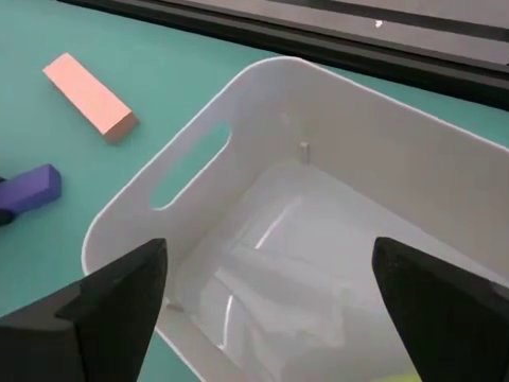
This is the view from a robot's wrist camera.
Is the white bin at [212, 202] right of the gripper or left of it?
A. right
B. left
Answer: B. left
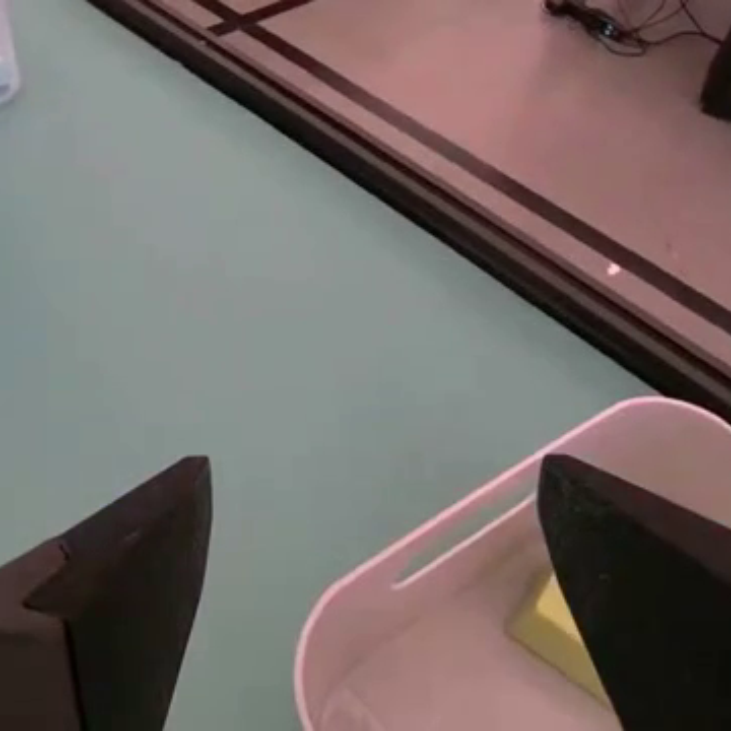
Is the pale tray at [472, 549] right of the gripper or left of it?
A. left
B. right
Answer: B. right
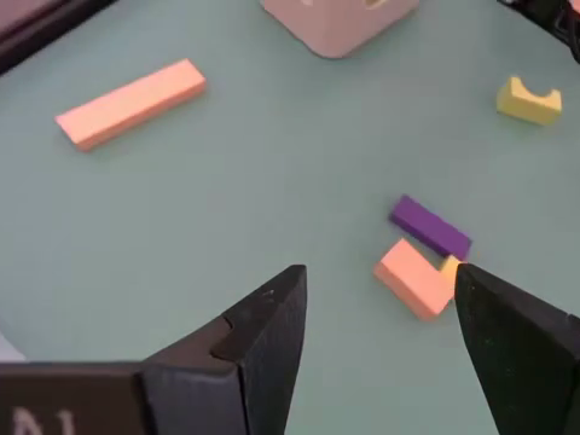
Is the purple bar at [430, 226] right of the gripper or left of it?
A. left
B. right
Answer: B. right
